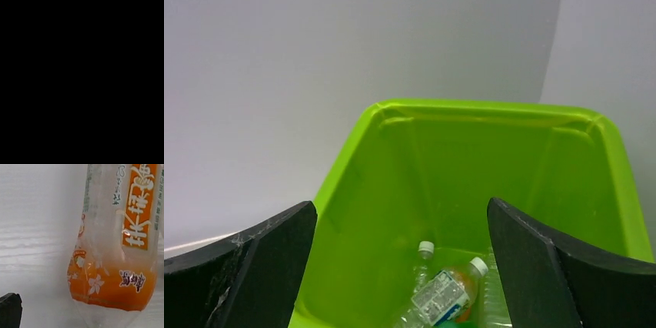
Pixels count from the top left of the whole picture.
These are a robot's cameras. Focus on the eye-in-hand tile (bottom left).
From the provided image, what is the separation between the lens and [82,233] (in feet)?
0.651

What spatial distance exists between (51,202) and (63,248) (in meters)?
0.040

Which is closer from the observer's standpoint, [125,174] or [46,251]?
[125,174]

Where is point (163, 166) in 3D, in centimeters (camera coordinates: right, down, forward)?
(5.6, -5.4, 18.8)

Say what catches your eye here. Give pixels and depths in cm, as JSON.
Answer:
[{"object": "orange-labelled plastic bottle", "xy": [123, 223], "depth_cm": 17.8}]

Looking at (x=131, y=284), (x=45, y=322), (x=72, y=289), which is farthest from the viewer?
(x=45, y=322)

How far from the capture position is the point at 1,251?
233 millimetres

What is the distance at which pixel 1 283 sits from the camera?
0.232 meters

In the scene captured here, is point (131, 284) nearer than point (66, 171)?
Yes

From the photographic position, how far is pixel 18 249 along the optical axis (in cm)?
23.4

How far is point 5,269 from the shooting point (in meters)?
0.232

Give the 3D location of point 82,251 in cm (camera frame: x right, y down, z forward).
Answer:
(0.0, 0.4, 19.5)

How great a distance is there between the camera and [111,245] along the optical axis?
0.592 feet

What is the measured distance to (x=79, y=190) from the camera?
24.0 centimetres

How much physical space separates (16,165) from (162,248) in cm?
14.3

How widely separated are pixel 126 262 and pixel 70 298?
3.05 inches

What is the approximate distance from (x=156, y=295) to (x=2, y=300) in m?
0.148

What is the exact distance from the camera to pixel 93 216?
0.192 meters
